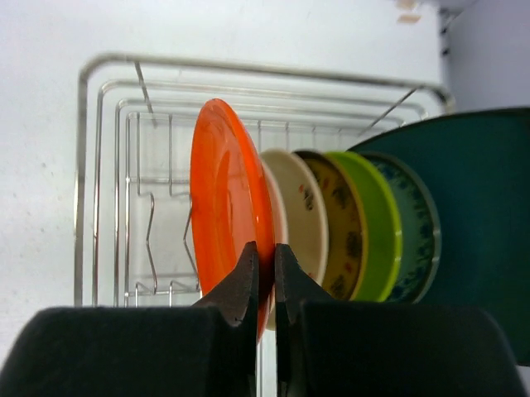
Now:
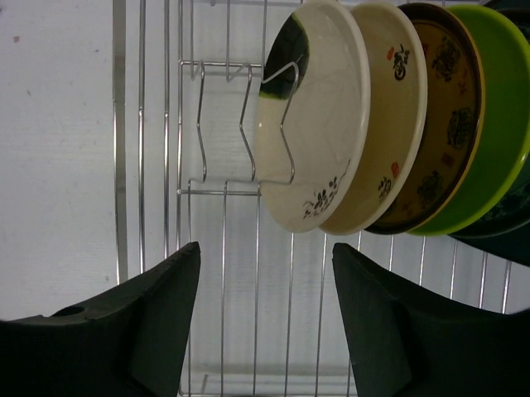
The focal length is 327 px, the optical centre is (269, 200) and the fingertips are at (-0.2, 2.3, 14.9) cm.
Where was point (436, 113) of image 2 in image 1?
[338, 233]
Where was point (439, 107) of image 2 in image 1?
[339, 229]
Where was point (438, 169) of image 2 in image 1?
[342, 273]
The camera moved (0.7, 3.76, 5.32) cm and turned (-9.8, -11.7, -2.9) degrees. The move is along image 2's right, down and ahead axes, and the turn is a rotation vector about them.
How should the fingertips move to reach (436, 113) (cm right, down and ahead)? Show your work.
In image 1: (338, 233)
Lens distortion: small
Corrected for the turn = (338, 233) rotated by (9.8, 11.7, 2.9) degrees = (411, 183)
Disparity in y = 183 - 113 = 70 px
Pixels from centre = 183 - 200 = -17 px
Depth = (focal length * move down - pixels from centre * move ahead) / disparity = (327 * 3.76 - (-17) * 5.32) / 70 = (1229.52 - (-90.44)) / 70 = 1319.96 / 70 = 18.9 cm
Right of the camera ≈ 9.8 cm
Down from the camera ≈ -5.1 cm
From the fingertips = (right, down, depth) - fingertips = (9.8, -5.1, 18.9) - (-0.2, 2.3, 14.9) = (10.0, -7.4, 4.0) cm
Would the fingertips close on that exact spot? no
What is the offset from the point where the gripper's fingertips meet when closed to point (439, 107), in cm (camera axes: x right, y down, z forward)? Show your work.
In image 1: (339, 229)
Lens distortion: small
Corrected for the turn = (339, 229) rotated by (9.8, 11.7, 2.9) degrees = (413, 178)
Disparity in y = 178 - 107 = 71 px
Pixels from centre = 178 - 200 = -22 px
Depth = (focal length * move down - pixels from centre * move ahead) / disparity = (327 * 3.76 - (-22) * 5.32) / 71 = (1229.52 - (-117.04)) / 71 = 1346.56 / 71 = 19.0 cm
Right of the camera ≈ 10.0 cm
Down from the camera ≈ -5.5 cm
From the fingertips = (right, down, depth) - fingertips = (10.0, -5.5, 19.0) - (-0.2, 2.3, 14.9) = (10.2, -7.8, 4.1) cm
Would the fingertips close on that exact spot? no
